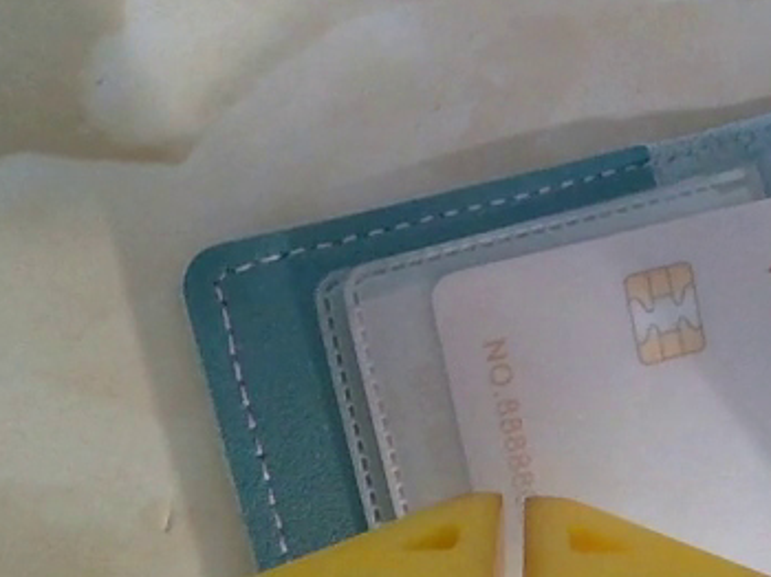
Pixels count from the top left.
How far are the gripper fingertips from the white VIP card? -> 2.8 centimetres.
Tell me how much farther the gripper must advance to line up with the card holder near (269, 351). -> 1.1 centimetres.
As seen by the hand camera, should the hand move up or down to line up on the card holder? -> Up.
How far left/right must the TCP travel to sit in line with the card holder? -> 2.7 centimetres to the left.
